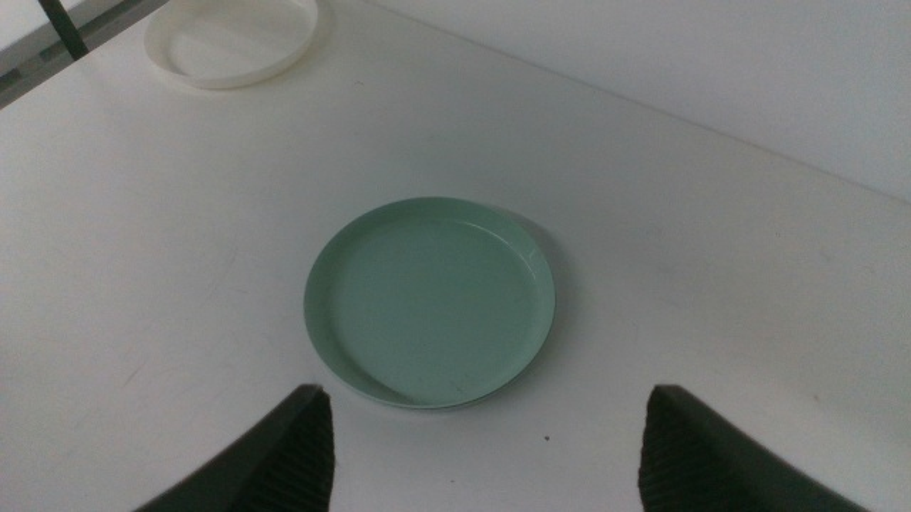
[INFO] the green bowl near x=429, y=297 left-right offset from the fingertips: Left 2.6 centimeters.
[INFO] end effector advance needed to reach the green bowl near x=429, y=297: 34.9 centimeters.
